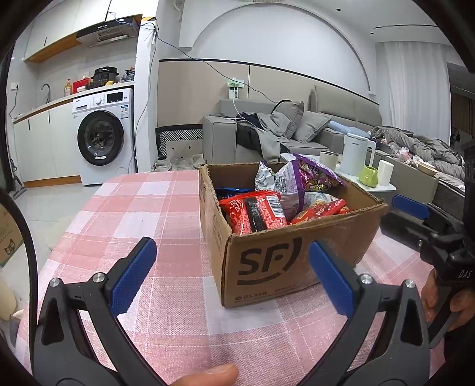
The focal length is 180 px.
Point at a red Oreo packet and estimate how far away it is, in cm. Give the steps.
Pixel: (254, 210)
Opposite edges: (230, 218), (281, 206)
Span in pixels = √((281 - 230)² + (218 - 206)²) = 52 px
Actual span ≈ 5.7 cm
Distance from the camera = focal length × actual span / span in pixels = 180 × 5.7 / 52 = 19.7 cm
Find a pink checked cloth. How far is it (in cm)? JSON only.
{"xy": [177, 322], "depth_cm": 16.8}
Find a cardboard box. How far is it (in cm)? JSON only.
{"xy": [256, 267], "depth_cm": 16.0}
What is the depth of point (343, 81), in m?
2.88
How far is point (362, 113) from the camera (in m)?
3.10
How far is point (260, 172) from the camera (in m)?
0.32
